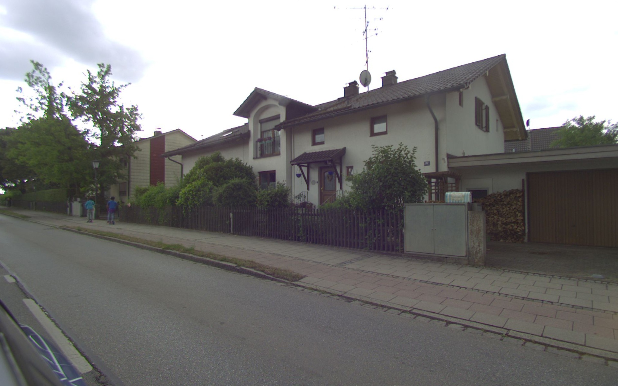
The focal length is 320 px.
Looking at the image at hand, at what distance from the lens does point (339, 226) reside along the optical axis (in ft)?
28.9

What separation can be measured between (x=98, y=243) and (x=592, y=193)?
15.8 meters

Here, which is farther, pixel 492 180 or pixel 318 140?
pixel 318 140

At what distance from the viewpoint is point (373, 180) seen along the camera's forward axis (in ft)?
27.3

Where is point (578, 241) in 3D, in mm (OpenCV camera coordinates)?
(8393, 1476, 9818)

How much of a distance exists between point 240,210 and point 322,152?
4.62m

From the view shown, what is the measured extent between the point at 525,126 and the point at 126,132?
107 ft

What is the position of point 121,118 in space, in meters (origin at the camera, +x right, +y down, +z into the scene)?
(-15.82, -6.19, 27.83)

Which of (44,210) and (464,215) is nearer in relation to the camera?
(464,215)

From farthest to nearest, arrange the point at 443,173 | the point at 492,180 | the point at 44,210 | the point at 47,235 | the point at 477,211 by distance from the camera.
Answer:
1. the point at 44,210
2. the point at 47,235
3. the point at 492,180
4. the point at 443,173
5. the point at 477,211

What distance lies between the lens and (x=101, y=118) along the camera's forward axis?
29218mm

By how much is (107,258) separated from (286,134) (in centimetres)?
1000

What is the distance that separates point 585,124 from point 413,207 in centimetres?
2526

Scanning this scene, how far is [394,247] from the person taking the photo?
8538 millimetres

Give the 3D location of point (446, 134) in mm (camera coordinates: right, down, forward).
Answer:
(4911, -1931, 11101)

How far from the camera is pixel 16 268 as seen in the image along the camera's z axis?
6892 mm

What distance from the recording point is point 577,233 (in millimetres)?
9804

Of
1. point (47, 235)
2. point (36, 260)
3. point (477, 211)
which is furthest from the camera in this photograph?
point (47, 235)

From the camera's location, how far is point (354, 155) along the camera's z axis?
1365 cm

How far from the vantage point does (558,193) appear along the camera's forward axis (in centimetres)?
1016

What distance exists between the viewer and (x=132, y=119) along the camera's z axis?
30.3m

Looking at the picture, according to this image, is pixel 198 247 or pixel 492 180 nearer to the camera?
pixel 198 247

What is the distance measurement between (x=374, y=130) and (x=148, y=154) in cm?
2673
